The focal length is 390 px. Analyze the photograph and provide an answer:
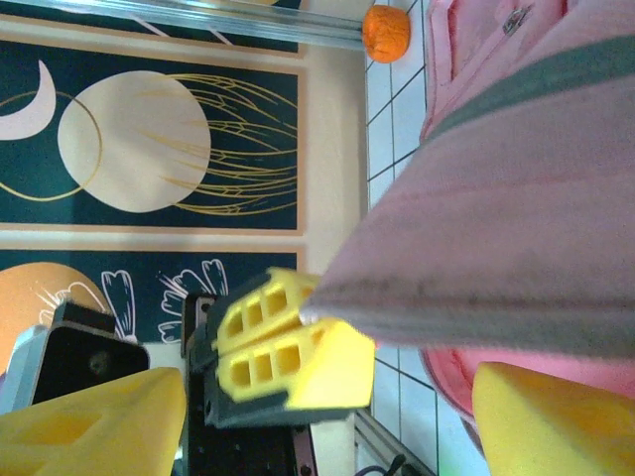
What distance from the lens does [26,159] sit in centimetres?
64.6

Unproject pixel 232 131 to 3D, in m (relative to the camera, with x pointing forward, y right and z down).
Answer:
(0.730, -0.158, -0.207)

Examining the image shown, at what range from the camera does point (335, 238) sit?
2.455 feet

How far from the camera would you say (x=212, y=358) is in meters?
0.17

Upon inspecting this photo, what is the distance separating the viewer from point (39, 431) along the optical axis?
6.8cm

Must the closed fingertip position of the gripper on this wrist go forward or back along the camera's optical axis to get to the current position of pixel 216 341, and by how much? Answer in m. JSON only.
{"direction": "forward", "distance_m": 0.073}

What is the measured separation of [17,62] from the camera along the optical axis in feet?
2.15

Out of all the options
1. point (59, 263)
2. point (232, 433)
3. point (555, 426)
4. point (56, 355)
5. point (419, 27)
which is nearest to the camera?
point (555, 426)

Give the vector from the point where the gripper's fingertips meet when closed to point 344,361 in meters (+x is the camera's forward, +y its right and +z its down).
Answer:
(0.041, 0.007, 0.006)

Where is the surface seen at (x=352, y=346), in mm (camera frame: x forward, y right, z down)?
(134, 12, 36)

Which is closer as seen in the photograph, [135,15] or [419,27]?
[419,27]

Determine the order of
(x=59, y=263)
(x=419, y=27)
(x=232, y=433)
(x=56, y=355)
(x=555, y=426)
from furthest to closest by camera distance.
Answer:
(x=59, y=263), (x=419, y=27), (x=232, y=433), (x=56, y=355), (x=555, y=426)

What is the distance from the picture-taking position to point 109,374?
0.15 meters

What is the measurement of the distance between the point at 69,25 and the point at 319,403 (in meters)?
0.82

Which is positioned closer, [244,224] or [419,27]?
[419,27]

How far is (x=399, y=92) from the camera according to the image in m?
0.57

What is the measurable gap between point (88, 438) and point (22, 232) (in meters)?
0.73

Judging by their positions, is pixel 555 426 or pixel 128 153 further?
pixel 128 153

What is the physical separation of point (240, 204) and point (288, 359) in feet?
1.99

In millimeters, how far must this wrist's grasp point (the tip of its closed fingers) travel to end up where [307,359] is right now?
38

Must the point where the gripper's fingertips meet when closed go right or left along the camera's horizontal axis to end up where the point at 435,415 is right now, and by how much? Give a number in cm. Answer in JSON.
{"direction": "right", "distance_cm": 13.7}

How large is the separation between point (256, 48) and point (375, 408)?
689 mm

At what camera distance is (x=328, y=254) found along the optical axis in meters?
0.74

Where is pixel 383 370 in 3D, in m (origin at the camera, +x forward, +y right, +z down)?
(0.612, 0.104, 0.201)

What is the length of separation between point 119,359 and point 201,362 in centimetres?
3.3

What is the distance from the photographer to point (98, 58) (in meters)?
0.69

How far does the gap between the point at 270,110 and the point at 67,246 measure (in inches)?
16.85
